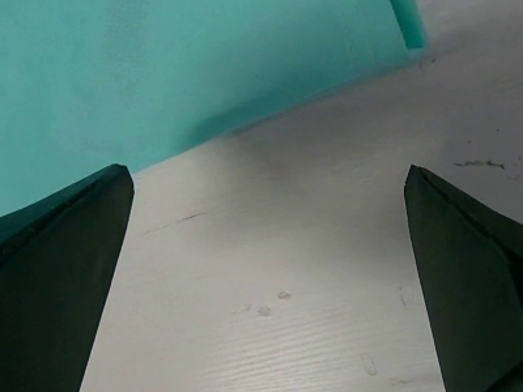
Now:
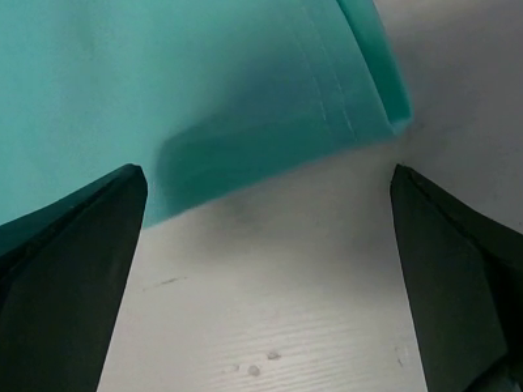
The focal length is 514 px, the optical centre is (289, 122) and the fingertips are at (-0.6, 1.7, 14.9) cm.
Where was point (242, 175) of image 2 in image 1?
[267, 109]
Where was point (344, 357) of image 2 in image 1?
[351, 297]
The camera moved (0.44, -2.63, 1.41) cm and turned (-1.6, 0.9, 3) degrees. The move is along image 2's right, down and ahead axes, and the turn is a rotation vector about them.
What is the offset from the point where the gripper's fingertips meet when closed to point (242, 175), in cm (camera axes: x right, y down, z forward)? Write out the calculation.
Match in image 1: (267, 109)
Lens distortion: small
Corrected for the turn = (267, 109) rotated by (1.6, -0.9, -3) degrees = (258, 96)
Parallax in y = 96 - 175 = -79 px
Pixels from centre = 96 - 122 = -26 px
Depth = (focal length * move down - pixels from centre * move ahead) / parallax = (514 * (-2.63) - (-26) * 1.41) / (-79) = (-1351.82 - (-36.66)) / (-79) = -1315.16 / (-79) = 16.6 cm
Right of the camera = (x - centre x) * depth / focal length = (242 - 289) * 16.6 / 514 = -1.5 cm
Down from the camera = (y - centre y) * depth / focal length = (175 - 122) * 16.6 / 514 = 1.7 cm
Offset = (right, down, depth) - fingertips = (-1.5, 1.7, 16.6) - (-0.6, 1.7, 14.9) = (-0.9, 0.0, 1.7) cm
Between the fingers? maybe
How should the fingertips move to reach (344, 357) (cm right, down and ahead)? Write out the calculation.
Match in image 1: (351, 297)
Lens distortion: small
Corrected for the turn = (351, 297) rotated by (1.6, -0.9, -3) degrees = (351, 278)
Parallax in y = 278 - 357 = -79 px
Pixels from centre = 278 - 122 = 156 px
Depth = (focal length * move down - pixels from centre * move ahead) / parallax = (514 * (-2.63) - 156 * 1.41) / (-79) = (-1351.82 - 219.96) / (-79) = -1571.78 / (-79) = 19.9 cm
Right of the camera = (x - centre x) * depth / focal length = (344 - 289) * 19.9 / 514 = 2.1 cm
Down from the camera = (y - centre y) * depth / focal length = (357 - 122) * 19.9 / 514 = 9.1 cm
Offset = (right, down, depth) - fingertips = (2.1, 9.1, 19.9) - (-0.6, 1.7, 14.9) = (2.7, 7.4, 5.0) cm
Between the fingers? no
